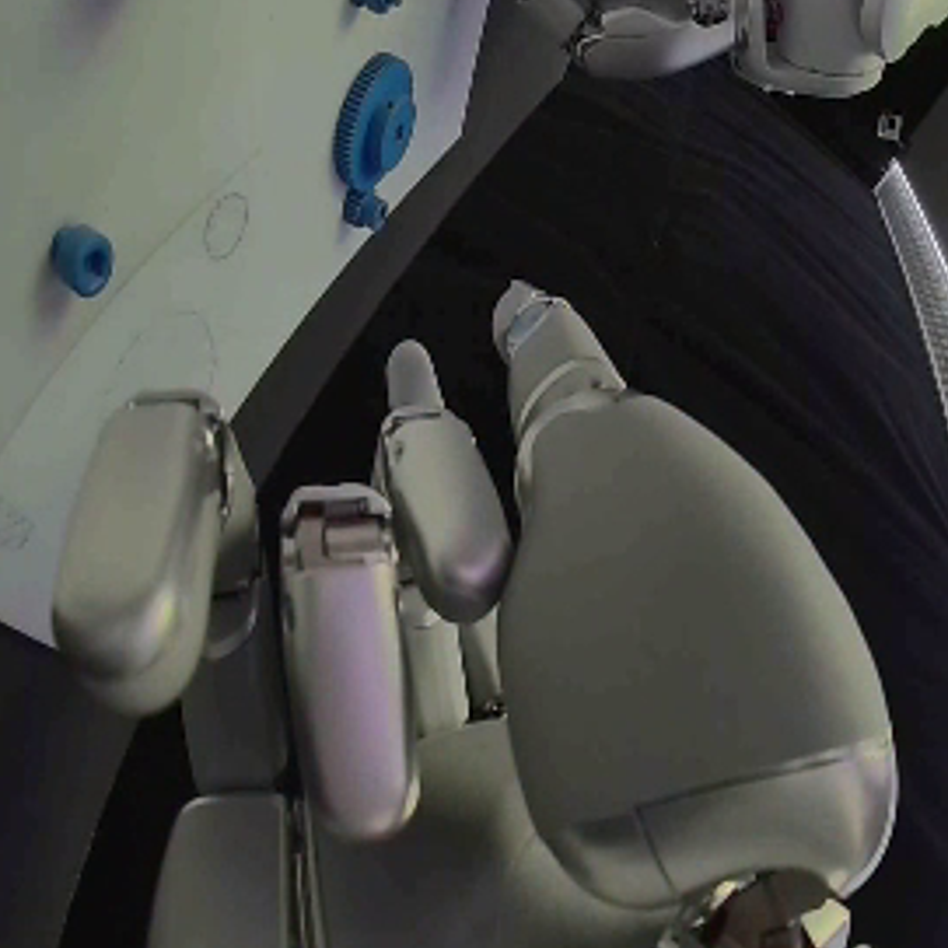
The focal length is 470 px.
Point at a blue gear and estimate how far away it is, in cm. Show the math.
Position in the image: (379, 117)
Endpoints: (345, 218), (396, 59)
Size in the image = √((396 − 345)² + (218 − 59)²) = 167 px
Actual size ≈ 7.6 cm
Distance from the camera = focal length × actual size / size in the image = 470 × 7.6 / 167 = 21.4 cm
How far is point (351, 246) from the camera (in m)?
0.270
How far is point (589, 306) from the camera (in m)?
0.915
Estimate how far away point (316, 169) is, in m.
0.197
